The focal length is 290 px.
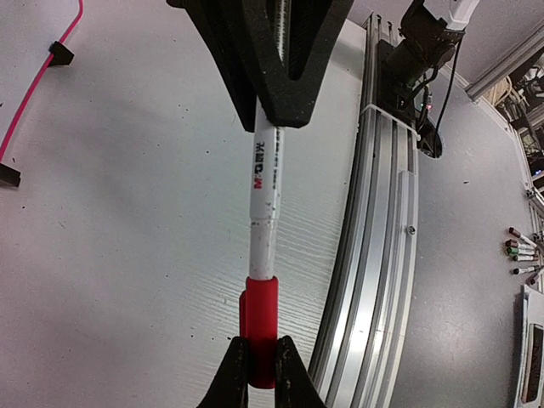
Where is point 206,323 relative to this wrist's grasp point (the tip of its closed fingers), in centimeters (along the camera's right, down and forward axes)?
(-4.8, 5.1, 12.6)

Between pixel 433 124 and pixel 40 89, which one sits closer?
pixel 40 89

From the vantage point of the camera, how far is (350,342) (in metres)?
0.241

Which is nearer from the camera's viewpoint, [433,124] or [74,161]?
[74,161]

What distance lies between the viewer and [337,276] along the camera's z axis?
27.3 centimetres

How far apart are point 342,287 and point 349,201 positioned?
10.0 cm

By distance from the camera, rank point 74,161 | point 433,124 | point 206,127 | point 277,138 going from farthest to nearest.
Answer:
point 433,124, point 206,127, point 74,161, point 277,138

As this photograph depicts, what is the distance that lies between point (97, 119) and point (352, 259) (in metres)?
0.294

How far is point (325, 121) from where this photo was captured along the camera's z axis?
1.147 ft

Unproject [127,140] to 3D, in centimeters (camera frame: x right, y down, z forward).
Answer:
(-13.2, -5.6, 25.6)

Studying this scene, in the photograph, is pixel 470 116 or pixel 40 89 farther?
pixel 470 116

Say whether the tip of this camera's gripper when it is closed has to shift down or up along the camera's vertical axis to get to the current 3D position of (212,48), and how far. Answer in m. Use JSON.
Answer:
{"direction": "up", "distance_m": 0.107}

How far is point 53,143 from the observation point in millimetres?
227

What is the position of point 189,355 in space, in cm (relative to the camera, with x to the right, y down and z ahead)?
(-6.1, 12.6, 20.5)

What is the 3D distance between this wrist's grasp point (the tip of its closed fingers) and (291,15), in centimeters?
12.3

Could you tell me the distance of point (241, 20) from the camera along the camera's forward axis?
79 mm

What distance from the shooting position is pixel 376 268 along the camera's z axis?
280 millimetres

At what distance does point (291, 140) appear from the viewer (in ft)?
1.047

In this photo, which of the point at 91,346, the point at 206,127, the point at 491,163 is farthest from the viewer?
the point at 491,163

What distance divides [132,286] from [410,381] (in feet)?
0.976

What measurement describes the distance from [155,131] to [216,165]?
0.071 meters

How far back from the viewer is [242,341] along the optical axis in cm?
8.5

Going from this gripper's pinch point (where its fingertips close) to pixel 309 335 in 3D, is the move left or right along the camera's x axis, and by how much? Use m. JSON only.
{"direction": "right", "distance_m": 0.041}

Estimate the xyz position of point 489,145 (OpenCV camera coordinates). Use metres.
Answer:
(0.501, -0.118, 0.504)

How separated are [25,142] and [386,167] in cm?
41.2

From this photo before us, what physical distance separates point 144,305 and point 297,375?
18.1 cm

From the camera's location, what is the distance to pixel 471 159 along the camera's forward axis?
443 mm
